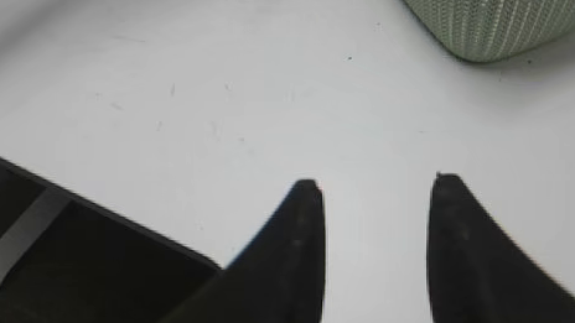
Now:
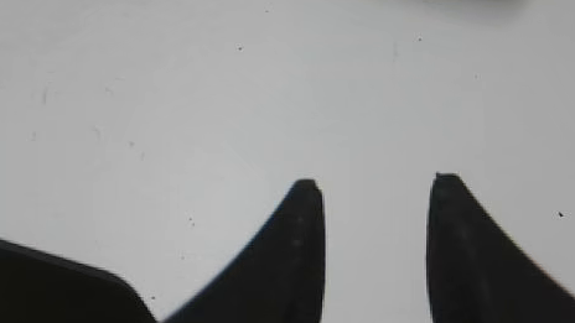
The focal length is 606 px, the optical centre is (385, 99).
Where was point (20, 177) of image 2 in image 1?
[135, 166]
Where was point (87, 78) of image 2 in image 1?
[203, 81]
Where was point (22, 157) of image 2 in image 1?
[140, 148]
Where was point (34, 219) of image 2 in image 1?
[142, 206]
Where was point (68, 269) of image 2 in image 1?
[165, 255]
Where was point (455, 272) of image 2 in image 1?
on the gripper
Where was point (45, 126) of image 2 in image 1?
[162, 122]
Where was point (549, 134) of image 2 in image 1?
out of view
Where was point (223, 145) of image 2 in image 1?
[315, 155]
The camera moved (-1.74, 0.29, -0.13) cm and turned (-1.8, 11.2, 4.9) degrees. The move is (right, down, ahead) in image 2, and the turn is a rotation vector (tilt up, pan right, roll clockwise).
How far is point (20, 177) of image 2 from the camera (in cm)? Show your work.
Match in image 1: (135, 166)
Lens distortion: small
Corrected for the turn = (135, 166) rotated by (1.8, -11.2, -4.9) degrees = (-10, 182)
Parallax in x = -10 - 20 = -30 px
Pixels from centre = -10 - 385 = -395 px
Depth = (focal length * move right - pixels from centre * move ahead) / parallax = (606 * (-1.74) - (-395) * (-0.13)) / (-30) = (-1054.44 - 51.35) / (-30) = -1105.79 / (-30) = 36.9 cm
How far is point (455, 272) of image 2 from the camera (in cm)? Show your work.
Match in image 1: it moves with the camera, so can't triangulate
Depth by eye ~ 9.3 cm
